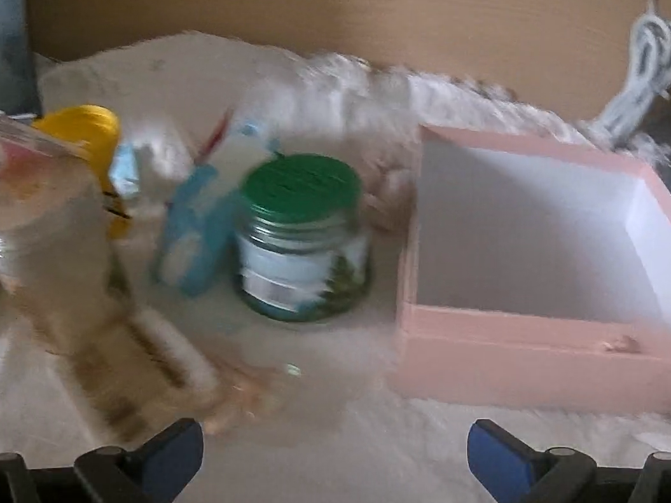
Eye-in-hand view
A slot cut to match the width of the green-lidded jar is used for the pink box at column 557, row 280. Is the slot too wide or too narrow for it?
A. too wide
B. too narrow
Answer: B
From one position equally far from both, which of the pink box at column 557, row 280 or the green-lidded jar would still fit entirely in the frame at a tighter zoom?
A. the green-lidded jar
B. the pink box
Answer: A
